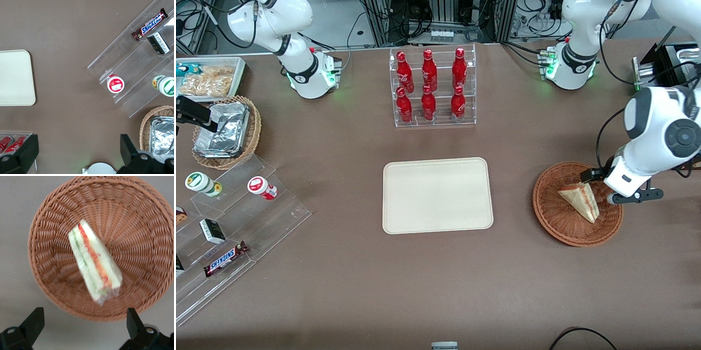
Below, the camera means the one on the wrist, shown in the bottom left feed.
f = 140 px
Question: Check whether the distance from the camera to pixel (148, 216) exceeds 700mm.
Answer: No

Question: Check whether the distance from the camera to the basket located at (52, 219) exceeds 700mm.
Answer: No

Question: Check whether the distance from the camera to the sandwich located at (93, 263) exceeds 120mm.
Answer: Yes

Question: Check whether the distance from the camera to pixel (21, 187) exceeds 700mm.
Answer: No

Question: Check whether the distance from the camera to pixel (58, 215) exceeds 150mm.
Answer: Yes

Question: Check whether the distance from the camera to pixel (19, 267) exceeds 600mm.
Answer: No

